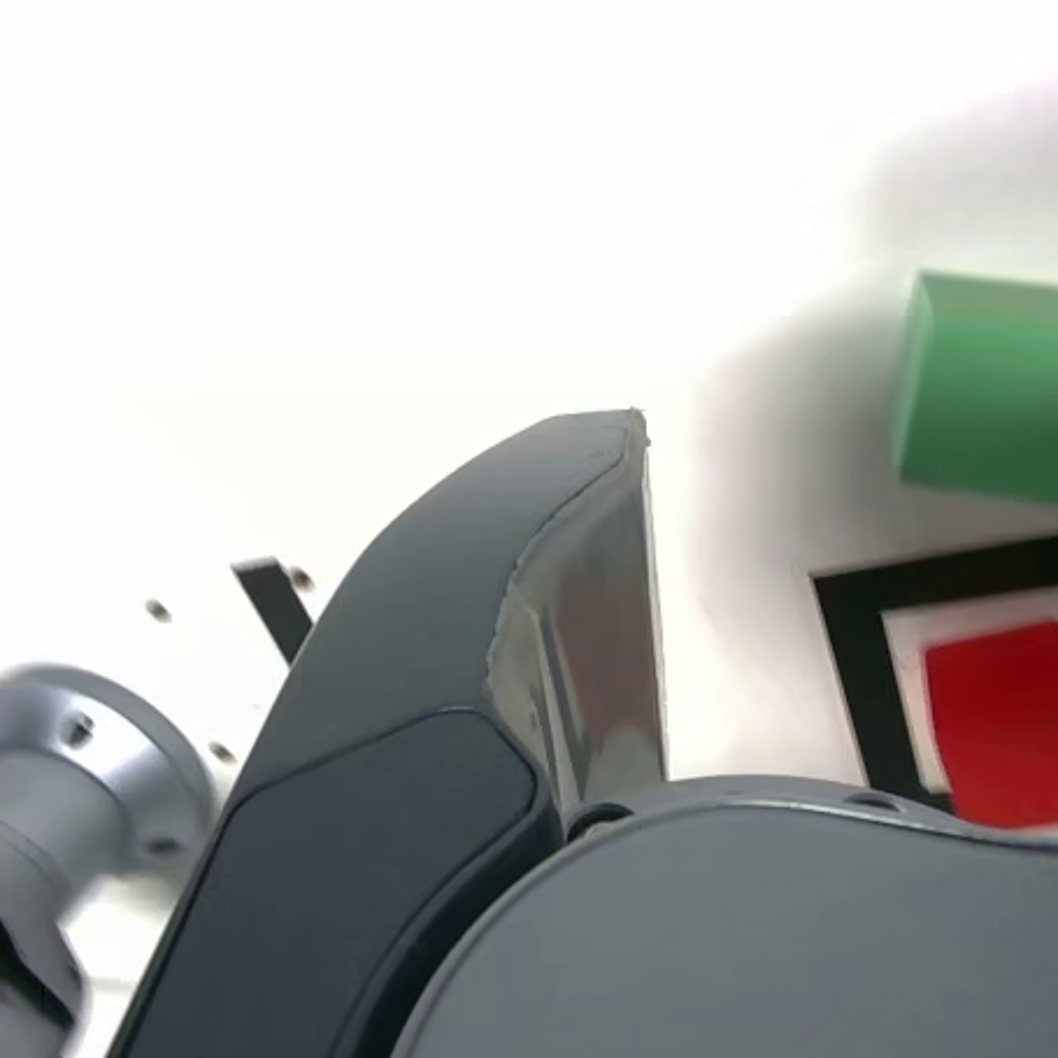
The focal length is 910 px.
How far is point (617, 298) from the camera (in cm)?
24.2
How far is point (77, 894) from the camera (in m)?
0.33
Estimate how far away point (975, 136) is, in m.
0.21
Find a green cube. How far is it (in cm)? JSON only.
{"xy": [1010, 363], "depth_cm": 19.0}
